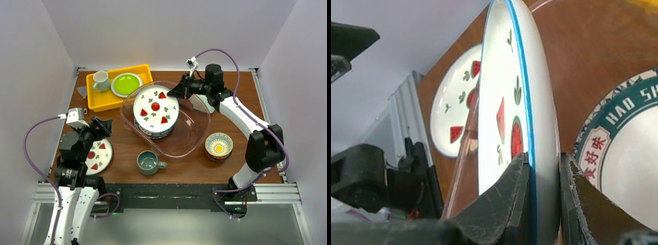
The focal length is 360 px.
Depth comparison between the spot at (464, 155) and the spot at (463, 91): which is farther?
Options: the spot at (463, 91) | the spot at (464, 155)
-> the spot at (463, 91)
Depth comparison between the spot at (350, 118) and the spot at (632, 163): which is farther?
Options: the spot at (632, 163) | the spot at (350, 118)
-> the spot at (350, 118)
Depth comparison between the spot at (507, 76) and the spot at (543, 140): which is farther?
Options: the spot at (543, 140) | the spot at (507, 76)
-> the spot at (507, 76)
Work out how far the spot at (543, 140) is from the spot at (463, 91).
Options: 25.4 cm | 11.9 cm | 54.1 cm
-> 54.1 cm
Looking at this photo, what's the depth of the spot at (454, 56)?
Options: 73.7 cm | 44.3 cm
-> 73.7 cm
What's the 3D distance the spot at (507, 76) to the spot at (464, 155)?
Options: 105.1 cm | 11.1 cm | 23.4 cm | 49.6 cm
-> 11.1 cm
